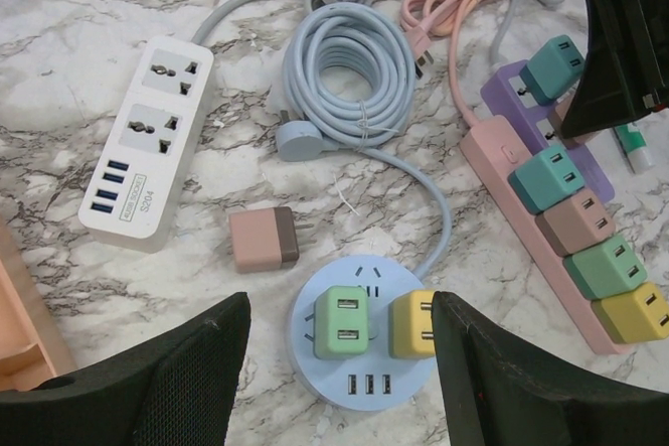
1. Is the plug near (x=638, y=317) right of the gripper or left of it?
right
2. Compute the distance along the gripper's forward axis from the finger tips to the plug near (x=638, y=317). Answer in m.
0.083
